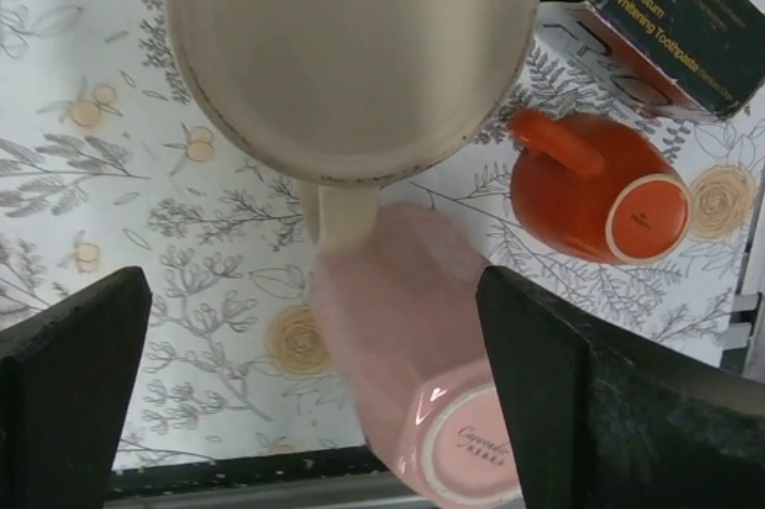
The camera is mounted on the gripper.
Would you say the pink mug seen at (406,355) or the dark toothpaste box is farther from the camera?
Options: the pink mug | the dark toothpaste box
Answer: the dark toothpaste box
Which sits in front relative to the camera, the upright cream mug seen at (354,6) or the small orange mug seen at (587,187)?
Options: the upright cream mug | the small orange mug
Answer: the upright cream mug
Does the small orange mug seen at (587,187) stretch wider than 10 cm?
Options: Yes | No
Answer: No
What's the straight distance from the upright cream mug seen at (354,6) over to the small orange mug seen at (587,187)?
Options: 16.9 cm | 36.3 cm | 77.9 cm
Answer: 16.9 cm
